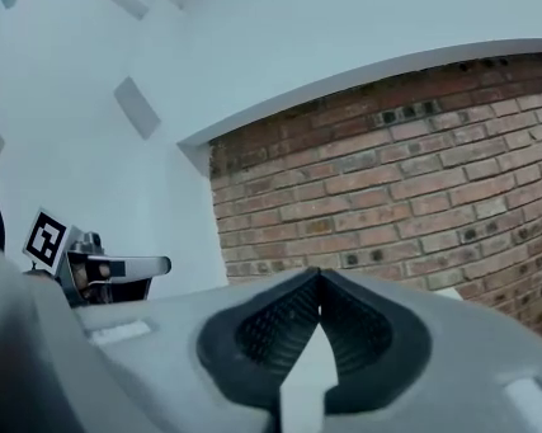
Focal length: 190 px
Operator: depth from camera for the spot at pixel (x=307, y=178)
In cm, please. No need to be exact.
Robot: 63
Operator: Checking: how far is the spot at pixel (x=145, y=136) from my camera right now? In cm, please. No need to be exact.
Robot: 66
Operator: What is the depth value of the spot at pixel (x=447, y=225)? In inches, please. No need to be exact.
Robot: 17
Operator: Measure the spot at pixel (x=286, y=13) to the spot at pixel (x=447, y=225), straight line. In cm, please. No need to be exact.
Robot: 90
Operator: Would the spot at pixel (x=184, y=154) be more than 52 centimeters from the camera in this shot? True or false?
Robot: true
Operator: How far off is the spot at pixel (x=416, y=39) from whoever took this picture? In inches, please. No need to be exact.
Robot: 11
